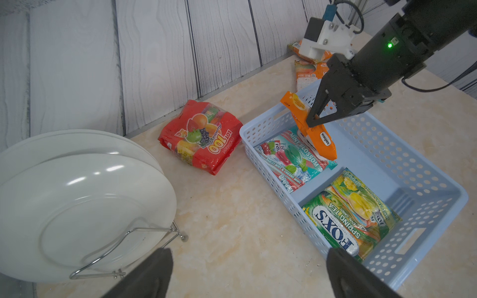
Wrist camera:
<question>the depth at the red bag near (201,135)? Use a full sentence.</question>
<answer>The camera sees the red bag near (201,135) at a depth of 0.371 meters.</answer>
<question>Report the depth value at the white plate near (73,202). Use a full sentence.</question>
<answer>From the lens, the white plate near (73,202) is about 0.183 meters away.</answer>
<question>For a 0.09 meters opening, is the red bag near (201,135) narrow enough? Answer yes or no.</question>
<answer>no</answer>
